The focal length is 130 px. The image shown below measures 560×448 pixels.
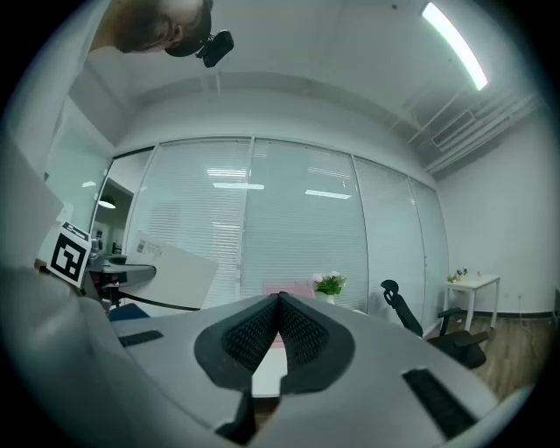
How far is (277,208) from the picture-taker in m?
1.04

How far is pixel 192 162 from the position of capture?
1.04 meters

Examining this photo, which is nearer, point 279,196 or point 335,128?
point 279,196

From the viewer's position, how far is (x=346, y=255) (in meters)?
1.03

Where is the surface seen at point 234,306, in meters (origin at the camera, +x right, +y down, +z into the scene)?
(-0.034, 0.062, 0.087)

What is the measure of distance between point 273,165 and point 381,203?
123.3cm

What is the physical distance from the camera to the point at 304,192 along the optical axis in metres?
1.12

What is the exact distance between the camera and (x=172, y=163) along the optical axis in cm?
101.1

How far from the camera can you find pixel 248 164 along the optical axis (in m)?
1.11

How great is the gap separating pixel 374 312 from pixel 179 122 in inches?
114.30

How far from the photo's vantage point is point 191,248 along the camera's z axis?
86.1cm

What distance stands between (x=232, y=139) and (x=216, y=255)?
1.12m

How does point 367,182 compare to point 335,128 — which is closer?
point 367,182

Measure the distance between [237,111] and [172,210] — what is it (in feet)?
4.49

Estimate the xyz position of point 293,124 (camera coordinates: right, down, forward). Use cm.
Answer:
(15.4, -118.5, 136.0)

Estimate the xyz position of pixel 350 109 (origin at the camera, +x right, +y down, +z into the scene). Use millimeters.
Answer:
(1224, -2003, 1730)

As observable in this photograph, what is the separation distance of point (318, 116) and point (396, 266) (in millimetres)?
2100

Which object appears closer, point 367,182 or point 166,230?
point 166,230

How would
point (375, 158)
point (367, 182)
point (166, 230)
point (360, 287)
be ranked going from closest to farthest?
point (166, 230), point (360, 287), point (367, 182), point (375, 158)

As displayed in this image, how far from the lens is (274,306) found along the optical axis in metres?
0.10

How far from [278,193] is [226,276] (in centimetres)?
75.6

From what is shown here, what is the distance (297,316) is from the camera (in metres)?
0.08

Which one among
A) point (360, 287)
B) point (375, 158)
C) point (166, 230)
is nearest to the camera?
point (166, 230)
